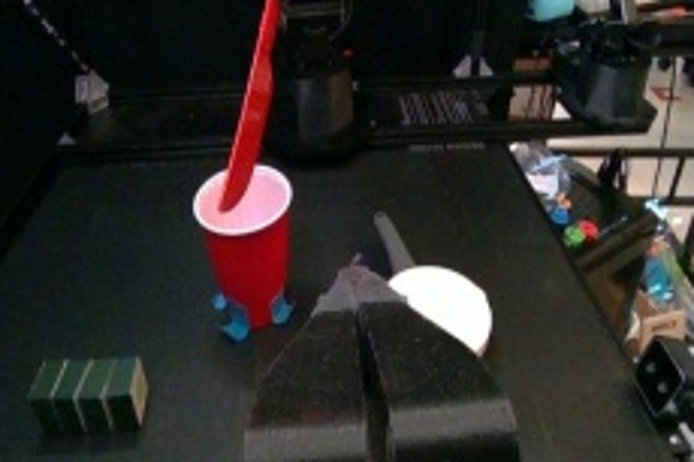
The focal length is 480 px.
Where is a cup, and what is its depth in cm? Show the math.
Pixel: (248, 246)
Opposite edges: (212, 259), (288, 240)
Span in the image = √((288 − 212)² + (259 − 240)²) = 78 px
Physical span ≈ 7.3 cm
Distance = focal length × physical span ÷ span in the image = 480 × 7.3 ÷ 78 = 44.9 cm
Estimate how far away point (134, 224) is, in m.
0.599
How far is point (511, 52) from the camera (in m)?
0.848
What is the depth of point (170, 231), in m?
0.591
